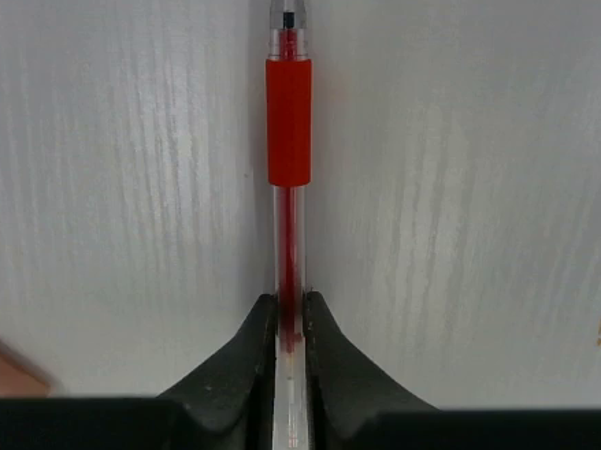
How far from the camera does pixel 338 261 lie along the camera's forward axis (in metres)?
0.146

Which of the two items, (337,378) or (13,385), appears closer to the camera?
(337,378)

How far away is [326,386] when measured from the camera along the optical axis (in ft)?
0.273

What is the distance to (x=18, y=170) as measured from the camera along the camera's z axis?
13.6 cm

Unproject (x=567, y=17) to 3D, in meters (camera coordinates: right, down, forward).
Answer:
(0.061, -0.048, 0.124)

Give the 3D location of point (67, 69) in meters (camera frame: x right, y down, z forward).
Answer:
(-0.056, -0.037, 0.128)

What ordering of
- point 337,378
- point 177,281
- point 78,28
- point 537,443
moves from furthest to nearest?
point 177,281 → point 78,28 → point 337,378 → point 537,443

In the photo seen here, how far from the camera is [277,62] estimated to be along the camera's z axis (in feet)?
0.391

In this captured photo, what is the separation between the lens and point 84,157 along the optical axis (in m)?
0.135

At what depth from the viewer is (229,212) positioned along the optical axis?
0.141 m

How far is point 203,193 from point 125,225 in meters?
0.023

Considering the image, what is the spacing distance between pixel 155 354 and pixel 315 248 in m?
0.058

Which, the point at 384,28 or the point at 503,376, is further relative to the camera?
the point at 503,376

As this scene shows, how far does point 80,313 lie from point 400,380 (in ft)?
0.314

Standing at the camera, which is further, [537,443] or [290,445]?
[290,445]

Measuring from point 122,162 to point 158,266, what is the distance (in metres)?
0.030

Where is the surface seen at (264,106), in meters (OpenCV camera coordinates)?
(-0.009, -0.029, 0.131)

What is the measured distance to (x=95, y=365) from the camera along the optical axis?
0.158 meters

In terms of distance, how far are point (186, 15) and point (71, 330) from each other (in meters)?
0.093

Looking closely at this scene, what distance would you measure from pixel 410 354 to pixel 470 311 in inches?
0.85

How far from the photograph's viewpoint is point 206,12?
0.124m

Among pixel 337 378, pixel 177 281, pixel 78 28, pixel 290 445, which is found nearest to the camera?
pixel 337 378

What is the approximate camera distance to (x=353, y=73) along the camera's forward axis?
0.129 metres
